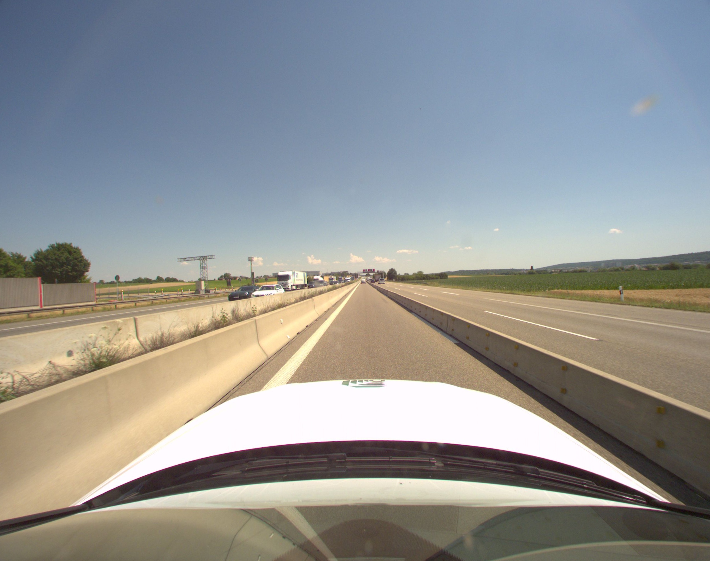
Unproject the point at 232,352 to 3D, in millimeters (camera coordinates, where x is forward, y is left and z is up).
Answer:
(4148, 1990, -1142)

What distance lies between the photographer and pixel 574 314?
1108cm

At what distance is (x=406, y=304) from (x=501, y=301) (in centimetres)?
752

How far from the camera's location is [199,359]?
10.9 feet

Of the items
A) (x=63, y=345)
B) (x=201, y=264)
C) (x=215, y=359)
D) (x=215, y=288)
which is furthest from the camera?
(x=215, y=288)

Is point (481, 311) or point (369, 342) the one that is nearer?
point (369, 342)

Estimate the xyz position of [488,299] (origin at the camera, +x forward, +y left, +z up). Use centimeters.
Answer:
(1975, -954, -149)

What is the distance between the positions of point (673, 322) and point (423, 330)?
28.5 ft

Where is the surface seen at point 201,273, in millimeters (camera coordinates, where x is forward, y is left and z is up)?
(44014, 26264, 916)

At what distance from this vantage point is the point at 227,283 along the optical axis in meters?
62.7

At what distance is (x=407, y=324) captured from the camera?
910 centimetres

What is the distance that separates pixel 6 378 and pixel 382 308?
12395mm

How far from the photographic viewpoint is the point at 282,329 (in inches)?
263

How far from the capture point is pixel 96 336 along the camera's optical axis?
455 centimetres

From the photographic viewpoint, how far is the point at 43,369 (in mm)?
4095

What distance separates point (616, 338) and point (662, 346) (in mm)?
840

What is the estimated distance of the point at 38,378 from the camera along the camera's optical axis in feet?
12.2

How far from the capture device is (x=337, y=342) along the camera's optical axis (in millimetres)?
6538

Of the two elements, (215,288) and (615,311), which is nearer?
(615,311)

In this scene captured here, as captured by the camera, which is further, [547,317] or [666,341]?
[547,317]

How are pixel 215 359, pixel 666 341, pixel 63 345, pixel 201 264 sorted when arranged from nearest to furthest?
1. pixel 215 359
2. pixel 63 345
3. pixel 666 341
4. pixel 201 264

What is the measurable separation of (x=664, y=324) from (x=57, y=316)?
32.5 m

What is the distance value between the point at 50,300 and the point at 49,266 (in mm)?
31946
